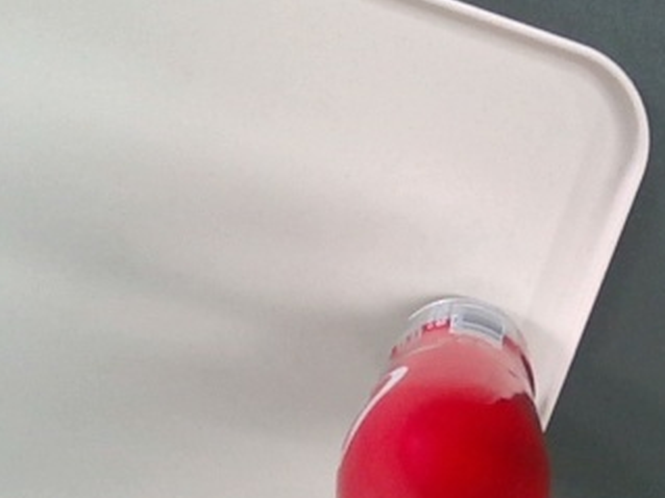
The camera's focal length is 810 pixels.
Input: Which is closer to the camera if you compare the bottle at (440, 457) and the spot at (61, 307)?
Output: the bottle at (440, 457)
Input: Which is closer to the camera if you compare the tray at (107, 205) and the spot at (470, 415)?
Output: the spot at (470, 415)
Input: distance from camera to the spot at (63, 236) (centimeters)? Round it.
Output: 32 centimeters
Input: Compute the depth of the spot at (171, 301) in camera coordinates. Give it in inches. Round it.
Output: 13 inches
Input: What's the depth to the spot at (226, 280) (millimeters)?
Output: 314 millimeters
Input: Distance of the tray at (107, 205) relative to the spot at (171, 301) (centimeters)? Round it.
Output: 4 centimeters
